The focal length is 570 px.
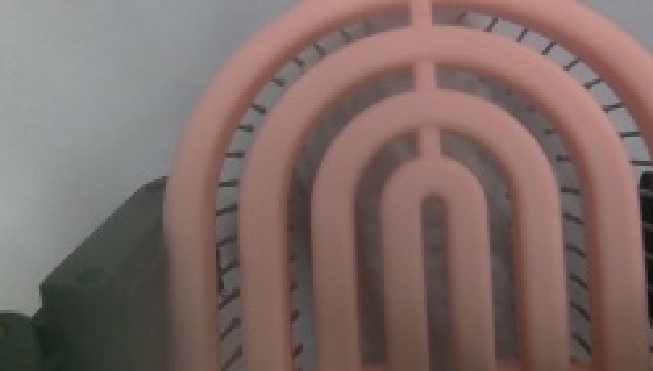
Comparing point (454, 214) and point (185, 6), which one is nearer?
point (454, 214)

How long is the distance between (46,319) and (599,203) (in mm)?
66

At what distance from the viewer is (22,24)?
11.2cm

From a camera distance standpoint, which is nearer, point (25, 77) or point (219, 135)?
point (219, 135)

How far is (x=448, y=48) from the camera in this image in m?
0.080

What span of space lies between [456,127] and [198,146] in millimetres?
35

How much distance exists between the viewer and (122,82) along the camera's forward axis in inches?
4.39

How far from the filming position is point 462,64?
8.0cm

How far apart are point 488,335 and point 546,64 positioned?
0.036 m

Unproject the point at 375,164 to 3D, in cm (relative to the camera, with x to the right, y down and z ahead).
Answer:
(0.7, -0.3, 7.9)

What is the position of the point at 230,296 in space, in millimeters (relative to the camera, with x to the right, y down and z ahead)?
(-12, 15, 77)

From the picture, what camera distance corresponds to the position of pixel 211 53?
0.360 ft

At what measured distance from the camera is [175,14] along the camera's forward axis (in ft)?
0.360

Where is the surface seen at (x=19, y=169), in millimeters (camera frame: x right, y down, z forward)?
(-59, -3, 114)

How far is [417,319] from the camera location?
7.4 centimetres

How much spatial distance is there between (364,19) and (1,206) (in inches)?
3.14

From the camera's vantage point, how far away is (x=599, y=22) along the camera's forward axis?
6.8 cm

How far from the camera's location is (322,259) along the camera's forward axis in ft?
0.240

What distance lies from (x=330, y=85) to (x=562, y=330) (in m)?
0.045

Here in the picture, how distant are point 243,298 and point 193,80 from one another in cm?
5.4

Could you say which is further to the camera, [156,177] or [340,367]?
[156,177]
